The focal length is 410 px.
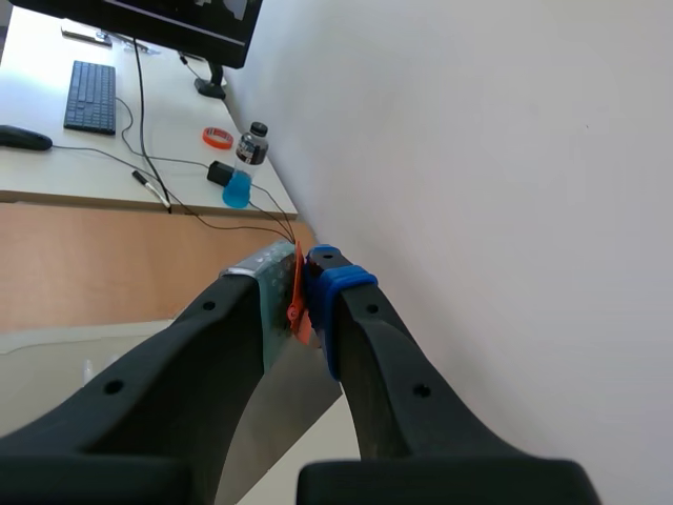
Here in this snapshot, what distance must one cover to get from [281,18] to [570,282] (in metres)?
1.15

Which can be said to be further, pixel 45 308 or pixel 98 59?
pixel 98 59

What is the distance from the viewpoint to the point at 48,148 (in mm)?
910

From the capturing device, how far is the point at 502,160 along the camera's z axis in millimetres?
670

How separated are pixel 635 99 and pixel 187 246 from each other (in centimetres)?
81.9

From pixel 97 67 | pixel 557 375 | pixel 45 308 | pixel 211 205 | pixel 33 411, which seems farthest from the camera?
pixel 97 67

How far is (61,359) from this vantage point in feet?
1.29

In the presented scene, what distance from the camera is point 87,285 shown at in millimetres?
716

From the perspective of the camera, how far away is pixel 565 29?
0.59 metres

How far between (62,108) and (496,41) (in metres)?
1.04

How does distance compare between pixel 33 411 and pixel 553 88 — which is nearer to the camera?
pixel 33 411

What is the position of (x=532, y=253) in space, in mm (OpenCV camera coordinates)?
(290, 5, 629)

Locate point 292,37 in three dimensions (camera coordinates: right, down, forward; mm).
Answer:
(-149, -630, 1210)

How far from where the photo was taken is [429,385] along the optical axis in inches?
2.61

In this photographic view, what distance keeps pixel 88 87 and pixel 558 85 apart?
118.6 centimetres

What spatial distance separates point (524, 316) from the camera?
25.12 inches

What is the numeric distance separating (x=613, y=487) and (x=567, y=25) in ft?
2.10

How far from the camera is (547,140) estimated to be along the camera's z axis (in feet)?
2.00

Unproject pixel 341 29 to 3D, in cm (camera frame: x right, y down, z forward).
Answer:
(-0.5, -54.9, 102.0)

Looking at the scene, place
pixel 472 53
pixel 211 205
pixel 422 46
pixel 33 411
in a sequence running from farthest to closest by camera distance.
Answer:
pixel 211 205
pixel 422 46
pixel 472 53
pixel 33 411

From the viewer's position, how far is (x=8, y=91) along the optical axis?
3.287 ft

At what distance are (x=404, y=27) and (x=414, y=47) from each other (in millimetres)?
60

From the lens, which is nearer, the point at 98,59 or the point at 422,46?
the point at 422,46
